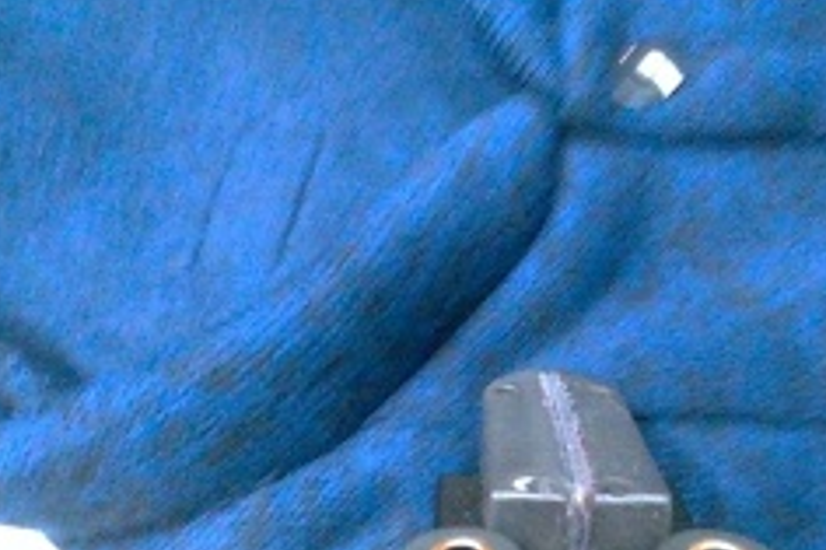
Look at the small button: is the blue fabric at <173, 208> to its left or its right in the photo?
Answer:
left
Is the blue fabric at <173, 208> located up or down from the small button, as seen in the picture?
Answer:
down
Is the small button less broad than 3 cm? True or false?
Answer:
true
